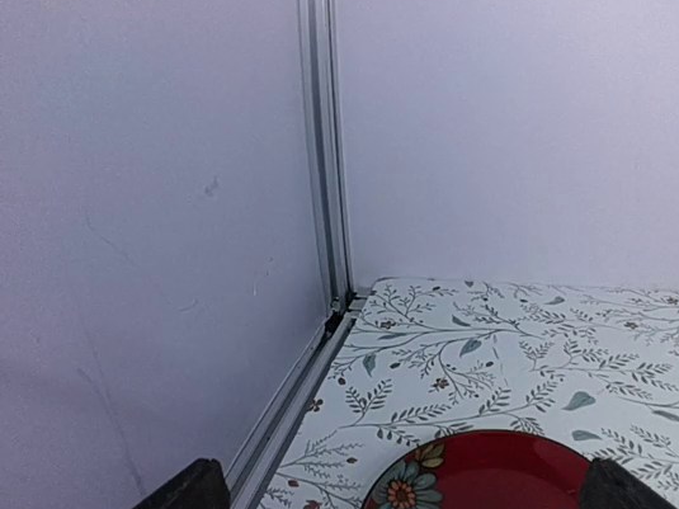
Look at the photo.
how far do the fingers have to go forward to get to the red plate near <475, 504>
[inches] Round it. The red plate near <475, 504>: 4 inches.
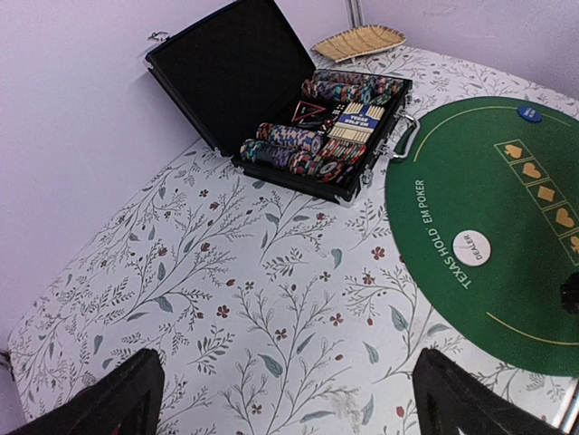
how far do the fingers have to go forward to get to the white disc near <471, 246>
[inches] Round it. The white disc near <471, 246>: 8 inches.
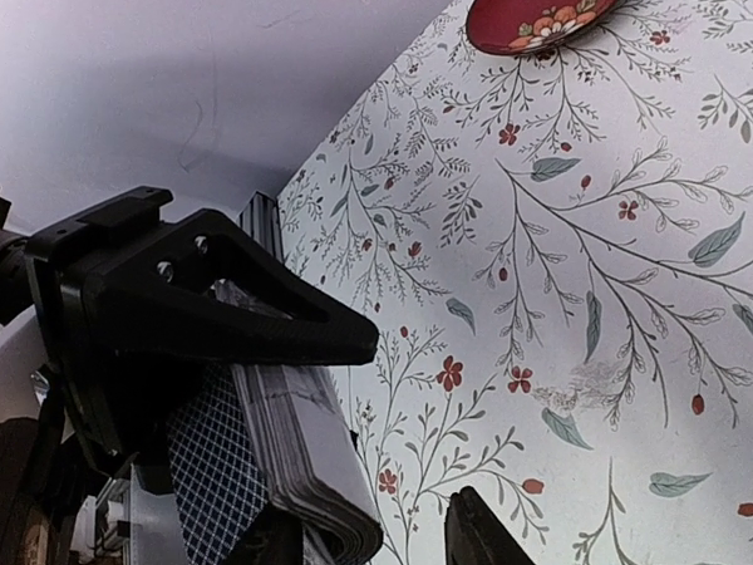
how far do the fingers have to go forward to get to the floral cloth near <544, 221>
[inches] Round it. The floral cloth near <544, 221>: 6 inches.
